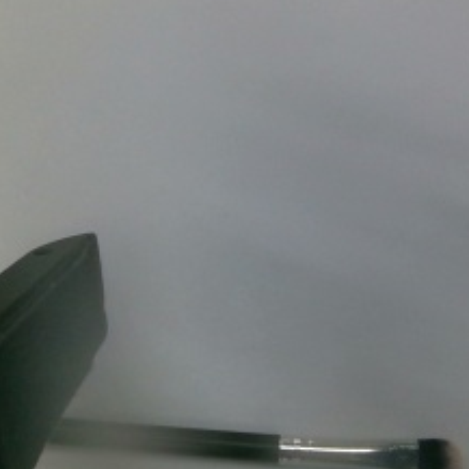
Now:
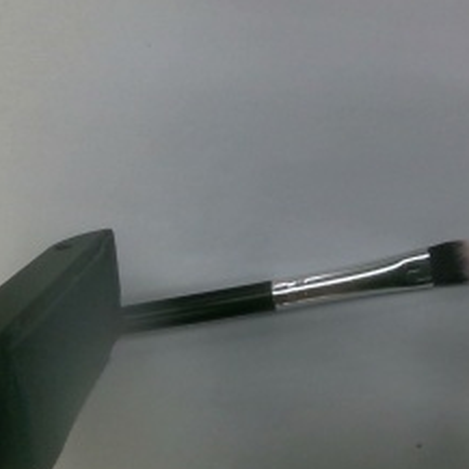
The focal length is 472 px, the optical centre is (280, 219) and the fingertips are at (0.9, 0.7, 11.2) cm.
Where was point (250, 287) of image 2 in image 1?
[257, 436]
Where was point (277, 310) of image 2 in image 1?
[280, 463]
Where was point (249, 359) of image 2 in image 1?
out of view
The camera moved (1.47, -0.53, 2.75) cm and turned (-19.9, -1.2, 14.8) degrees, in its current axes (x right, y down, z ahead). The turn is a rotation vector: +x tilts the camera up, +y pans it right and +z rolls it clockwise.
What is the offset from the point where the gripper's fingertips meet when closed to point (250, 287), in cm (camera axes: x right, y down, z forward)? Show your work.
In image 1: (257, 436)
Lens distortion: small
With the camera's turn undone = (257, 436) rotated by (19.9, 1.2, -14.8) degrees = (300, 258)
Disparity in x = 300 - 250 = 50 px
Pixels from centre = 300 - 280 = 20 px
Depth = (focal length * move right - pixels from centre * move ahead) / disparity = (472 * 1.47 - 20 * 2.75) / 50 = (693.84 - 55) / 50 = 638.84 / 50 = 12.8 cm
Right of the camera = (x - centre x) * depth / focal length = (250 - 280) * 12.8 / 472 = -0.8 cm
Down from the camera = (y - centre y) * depth / focal length = (287 - 219) * 12.8 / 472 = 1.8 cm
From the fingertips = (right, down, depth) - fingertips = (-0.8, 1.8, 12.8) - (0.9, 0.7, 11.2) = (-1.7, 1.1, 1.6) cm
Would closing now pinch that exact spot? maybe
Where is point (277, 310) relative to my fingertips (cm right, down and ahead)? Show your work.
In image 1: (280, 463)
Lens distortion: small
With the camera's turn undone = (280, 463) rotated by (19.9, 1.2, -14.8) degrees = (326, 274)
Disparity in x = 326 - 277 = 49 px
Pixels from centre = 326 - 280 = 46 px
Depth = (focal length * move right - pixels from centre * move ahead) / disparity = (472 * 1.47 - 46 * 2.75) / 49 = (693.84 - 126.5) / 49 = 567.34 / 49 = 11.6 cm
Right of the camera = (x - centre x) * depth / focal length = (277 - 280) * 11.6 / 472 = -0.1 cm
Down from the camera = (y - centre y) * depth / focal length = (310 - 219) * 11.6 / 472 = 2.2 cm
From the fingertips = (right, down, depth) - fingertips = (-0.1, 2.2, 11.6) - (0.9, 0.7, 11.2) = (-1.0, 1.5, 0.4) cm
Would closing now pinch that exact spot? maybe
